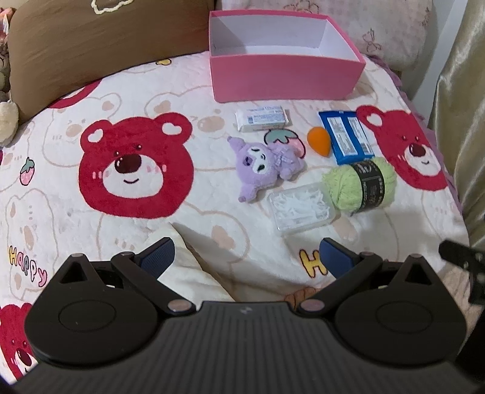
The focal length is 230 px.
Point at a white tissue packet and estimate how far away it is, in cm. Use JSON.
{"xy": [262, 118], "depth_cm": 37.8}
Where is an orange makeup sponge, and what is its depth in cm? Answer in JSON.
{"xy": [318, 138], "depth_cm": 35.6}
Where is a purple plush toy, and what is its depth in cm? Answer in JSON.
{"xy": [266, 166], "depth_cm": 32.5}
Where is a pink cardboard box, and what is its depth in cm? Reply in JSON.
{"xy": [287, 77], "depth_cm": 36.0}
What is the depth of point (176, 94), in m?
0.418
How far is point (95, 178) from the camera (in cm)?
34.1
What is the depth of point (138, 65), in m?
0.451
